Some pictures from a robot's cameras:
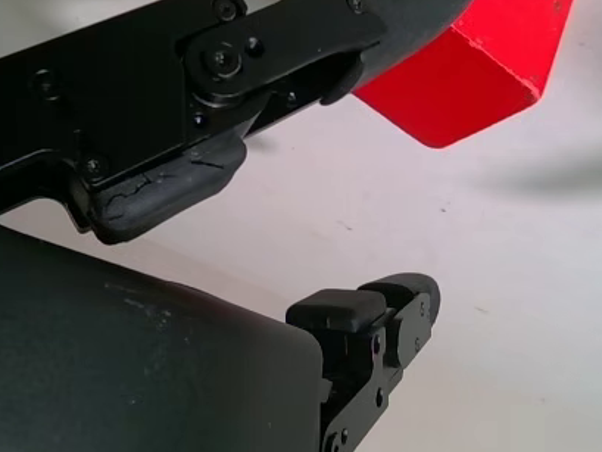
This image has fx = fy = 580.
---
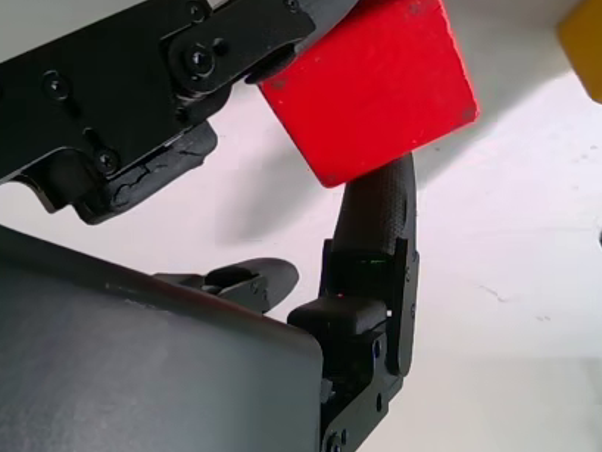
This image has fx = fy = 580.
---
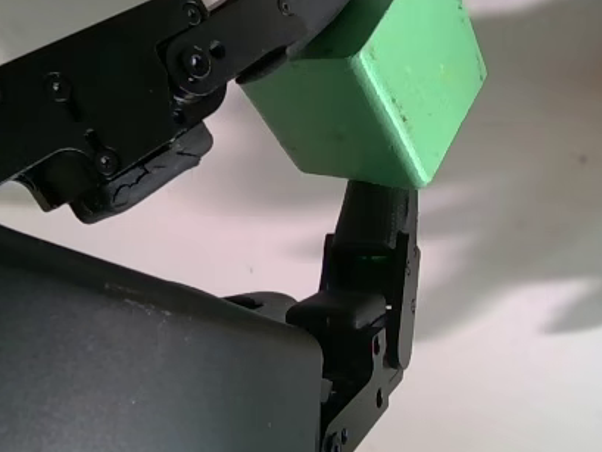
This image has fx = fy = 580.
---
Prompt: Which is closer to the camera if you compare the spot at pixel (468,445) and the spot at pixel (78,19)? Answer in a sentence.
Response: The spot at pixel (78,19) is in front.

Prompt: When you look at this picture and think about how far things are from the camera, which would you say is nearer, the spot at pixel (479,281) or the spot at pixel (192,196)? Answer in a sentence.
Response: The spot at pixel (192,196) is nearer.

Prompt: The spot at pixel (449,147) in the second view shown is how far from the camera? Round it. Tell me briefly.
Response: Close to 0.36 m.

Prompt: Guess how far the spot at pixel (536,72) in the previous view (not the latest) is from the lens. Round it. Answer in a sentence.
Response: The camera is 0.31 m from the spot at pixel (536,72) in the previous view (not the latest).

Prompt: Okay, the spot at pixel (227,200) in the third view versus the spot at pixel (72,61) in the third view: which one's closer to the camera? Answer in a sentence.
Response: The spot at pixel (72,61) in the third view sits closer.

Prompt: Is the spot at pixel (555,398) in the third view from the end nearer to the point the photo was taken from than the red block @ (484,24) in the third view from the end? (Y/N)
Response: N

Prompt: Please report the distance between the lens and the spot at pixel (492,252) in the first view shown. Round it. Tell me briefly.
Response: 0.35 m from the camera.

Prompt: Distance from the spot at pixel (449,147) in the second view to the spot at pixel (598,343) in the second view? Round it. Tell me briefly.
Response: Close to 0.60 m.

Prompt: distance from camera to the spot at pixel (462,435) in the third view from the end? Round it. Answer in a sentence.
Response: The depth is 0.73 m.

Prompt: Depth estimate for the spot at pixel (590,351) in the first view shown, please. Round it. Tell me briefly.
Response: Somewhere near 0.42 m.

